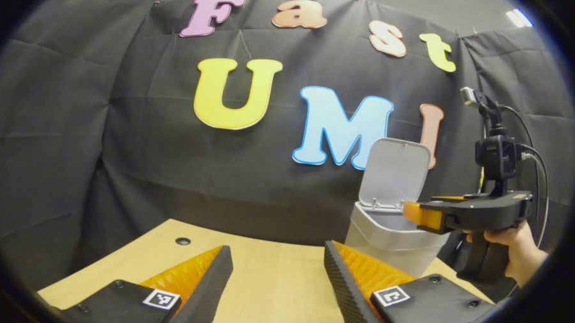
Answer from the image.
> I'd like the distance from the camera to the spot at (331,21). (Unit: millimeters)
The distance between the lens and the spot at (331,21) is 496 mm.
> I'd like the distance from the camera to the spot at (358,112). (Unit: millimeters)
The distance between the lens and the spot at (358,112) is 526 mm.
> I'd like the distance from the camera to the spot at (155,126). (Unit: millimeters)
The distance between the lens and the spot at (155,126) is 521 mm.
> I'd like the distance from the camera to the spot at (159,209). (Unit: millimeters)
The distance between the lens and the spot at (159,209) is 555 mm.
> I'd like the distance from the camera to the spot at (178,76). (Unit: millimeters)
The distance between the lens and the spot at (178,76) is 510 mm.
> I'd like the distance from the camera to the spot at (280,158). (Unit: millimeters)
The distance between the lens and the spot at (280,158) is 544 mm.
